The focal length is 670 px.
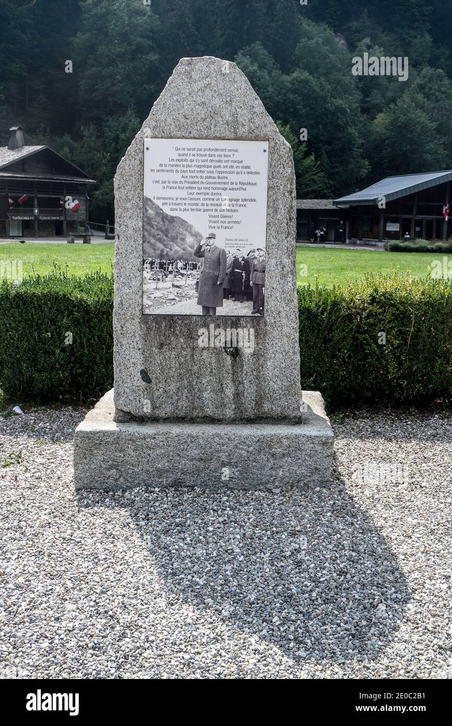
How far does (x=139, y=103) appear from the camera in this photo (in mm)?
66938

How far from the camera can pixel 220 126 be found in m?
4.96

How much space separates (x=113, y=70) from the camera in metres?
66.1

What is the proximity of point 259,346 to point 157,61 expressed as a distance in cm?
7031

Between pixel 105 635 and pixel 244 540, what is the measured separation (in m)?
1.24

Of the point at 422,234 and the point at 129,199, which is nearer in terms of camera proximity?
the point at 129,199

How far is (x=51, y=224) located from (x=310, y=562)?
48.0m

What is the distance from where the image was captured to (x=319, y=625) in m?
3.36

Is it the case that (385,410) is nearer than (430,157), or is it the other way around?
(385,410)

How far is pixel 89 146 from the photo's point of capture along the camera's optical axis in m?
59.6

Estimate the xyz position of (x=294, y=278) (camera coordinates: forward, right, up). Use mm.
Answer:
(5117, 520, 648)

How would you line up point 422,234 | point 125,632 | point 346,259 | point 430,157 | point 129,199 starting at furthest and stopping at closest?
point 430,157
point 422,234
point 346,259
point 129,199
point 125,632

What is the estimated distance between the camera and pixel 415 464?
19.1ft

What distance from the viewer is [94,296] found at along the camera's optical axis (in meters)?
7.22

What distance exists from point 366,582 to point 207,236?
267 cm

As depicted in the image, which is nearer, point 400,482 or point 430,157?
point 400,482

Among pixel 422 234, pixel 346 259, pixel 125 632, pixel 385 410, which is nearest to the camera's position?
pixel 125 632

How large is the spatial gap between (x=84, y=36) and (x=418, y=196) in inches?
1623

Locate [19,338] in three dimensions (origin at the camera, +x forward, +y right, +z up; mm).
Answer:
(7254, -2235, 268)

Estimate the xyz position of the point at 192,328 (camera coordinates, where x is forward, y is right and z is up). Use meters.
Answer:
(5.10, -0.26, 0.26)

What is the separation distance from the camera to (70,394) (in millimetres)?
7590

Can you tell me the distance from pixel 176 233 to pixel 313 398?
204 centimetres

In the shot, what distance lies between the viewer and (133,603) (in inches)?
139
